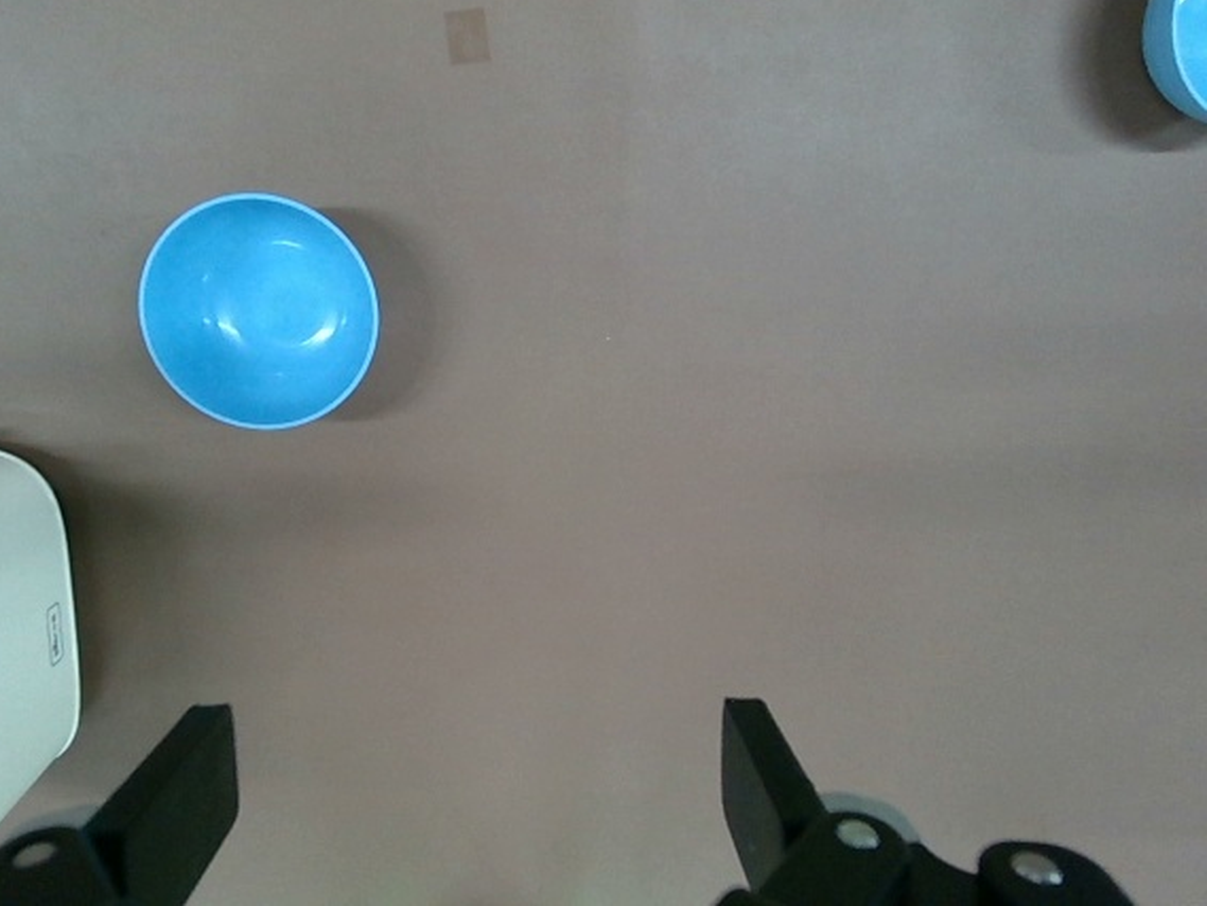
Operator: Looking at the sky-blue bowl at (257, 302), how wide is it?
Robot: Best guess: 0.132 m.
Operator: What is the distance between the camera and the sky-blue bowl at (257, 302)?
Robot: 0.508 m, roughly.
